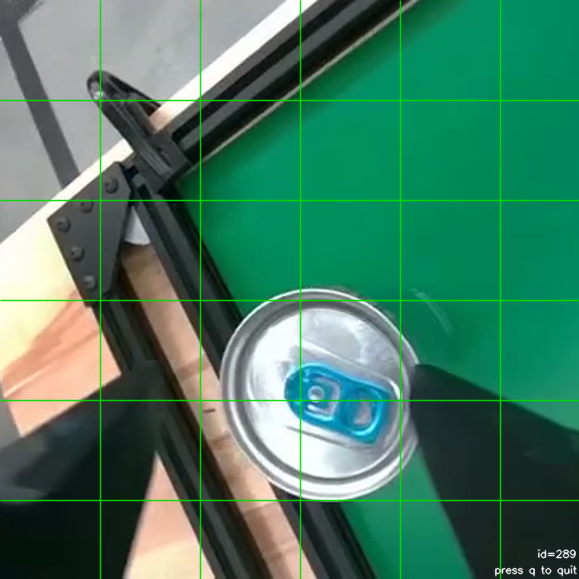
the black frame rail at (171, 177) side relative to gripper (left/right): left
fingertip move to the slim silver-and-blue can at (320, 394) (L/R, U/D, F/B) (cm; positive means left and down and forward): [-0.9, 1.0, 1.3]
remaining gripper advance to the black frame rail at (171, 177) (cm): 18.0
